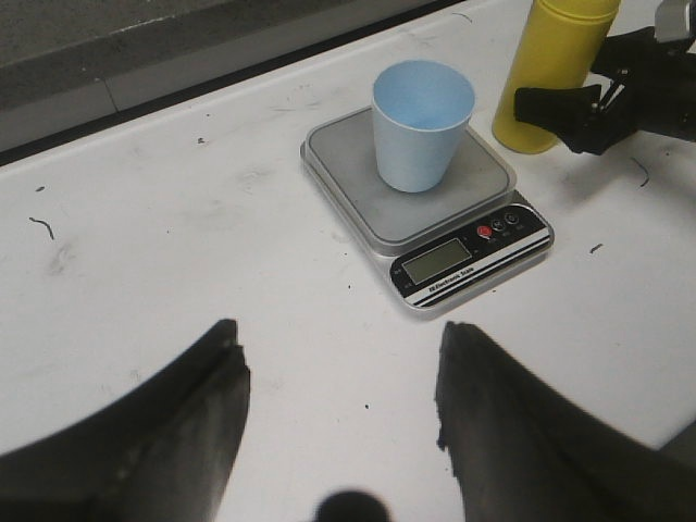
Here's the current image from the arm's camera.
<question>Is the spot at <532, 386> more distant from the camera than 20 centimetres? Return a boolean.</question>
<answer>False</answer>
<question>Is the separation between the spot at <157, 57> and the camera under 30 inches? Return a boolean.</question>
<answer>True</answer>
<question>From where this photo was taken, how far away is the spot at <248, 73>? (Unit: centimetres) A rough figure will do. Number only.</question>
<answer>58</answer>
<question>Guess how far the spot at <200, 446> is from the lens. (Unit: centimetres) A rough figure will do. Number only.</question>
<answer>9</answer>
